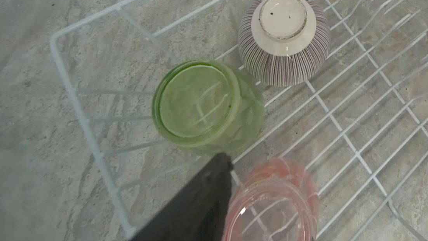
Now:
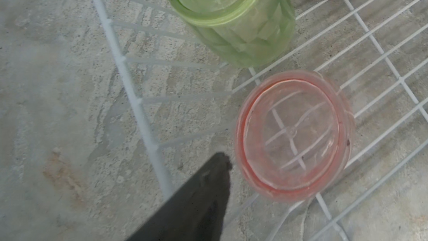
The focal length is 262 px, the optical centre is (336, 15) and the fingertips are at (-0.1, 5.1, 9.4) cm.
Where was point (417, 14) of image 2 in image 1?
[369, 87]
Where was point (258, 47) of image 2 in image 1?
[233, 146]
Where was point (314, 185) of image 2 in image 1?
out of view
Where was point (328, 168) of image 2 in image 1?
out of view
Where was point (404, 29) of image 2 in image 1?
[360, 102]
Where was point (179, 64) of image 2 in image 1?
[152, 157]
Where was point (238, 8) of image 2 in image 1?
[218, 129]
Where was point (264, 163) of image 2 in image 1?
out of view
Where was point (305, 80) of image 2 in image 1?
[276, 176]
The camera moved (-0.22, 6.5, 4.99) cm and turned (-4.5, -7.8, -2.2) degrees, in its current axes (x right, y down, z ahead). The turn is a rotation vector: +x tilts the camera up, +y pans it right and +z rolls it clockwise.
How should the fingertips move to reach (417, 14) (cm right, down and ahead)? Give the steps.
In image 1: (369, 87)
Lens distortion: small, but non-square pixels can throw off triangulation
Depth: about 28.9 cm
Right of the camera = (x - centre x) * depth / focal length = (417 - 336) * 28.9 / 262 = 8.9 cm
Down from the camera = (y - centre y) * depth / focal length = (14 - 15) * 28.9 / 262 = -0.1 cm
Offset = (right, down, depth) - fingertips = (8.9, -0.1, 28.9) - (-0.1, 5.1, 9.4) = (9.0, -5.2, 19.5) cm
If I closed now, would that point be between the fingertips? no
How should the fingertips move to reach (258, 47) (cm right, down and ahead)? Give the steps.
In image 1: (233, 146)
Lens distortion: small, but non-square pixels can throw off triangulation
Depth: about 20.7 cm
Right of the camera: about -6.2 cm
Down from the camera: about 2.3 cm
Offset = (right, down, depth) - fingertips = (-6.2, 2.3, 20.7) - (-0.1, 5.1, 9.4) = (-6.1, -2.8, 11.3) cm
If I closed now, would that point be between the fingertips? no
